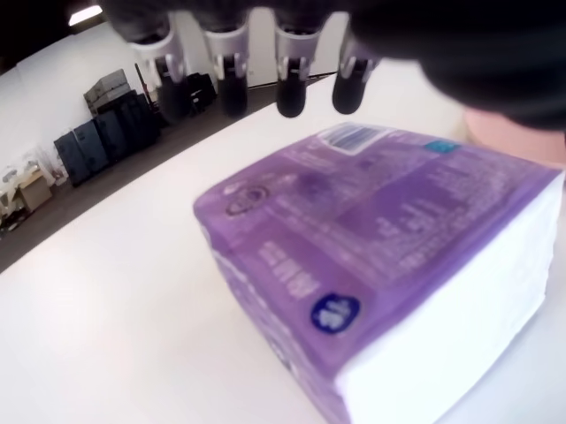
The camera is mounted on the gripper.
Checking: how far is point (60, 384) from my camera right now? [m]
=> 0.169
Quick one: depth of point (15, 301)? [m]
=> 0.304
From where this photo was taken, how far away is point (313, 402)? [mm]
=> 112
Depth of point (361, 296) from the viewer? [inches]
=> 2.9
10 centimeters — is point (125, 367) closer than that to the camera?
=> No.
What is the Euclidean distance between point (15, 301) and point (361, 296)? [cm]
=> 39.3
